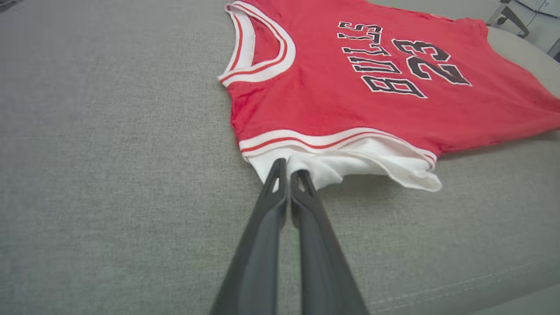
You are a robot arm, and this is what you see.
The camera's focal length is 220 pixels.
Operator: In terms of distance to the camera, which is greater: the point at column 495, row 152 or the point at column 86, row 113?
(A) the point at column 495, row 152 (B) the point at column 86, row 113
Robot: A
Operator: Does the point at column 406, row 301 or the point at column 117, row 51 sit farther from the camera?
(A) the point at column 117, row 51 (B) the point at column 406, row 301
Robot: A
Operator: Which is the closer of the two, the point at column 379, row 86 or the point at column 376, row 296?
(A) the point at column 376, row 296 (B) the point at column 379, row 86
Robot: A
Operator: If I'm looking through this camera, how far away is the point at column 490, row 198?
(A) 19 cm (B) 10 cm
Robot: A
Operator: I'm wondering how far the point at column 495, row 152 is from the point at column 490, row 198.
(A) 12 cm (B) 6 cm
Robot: B
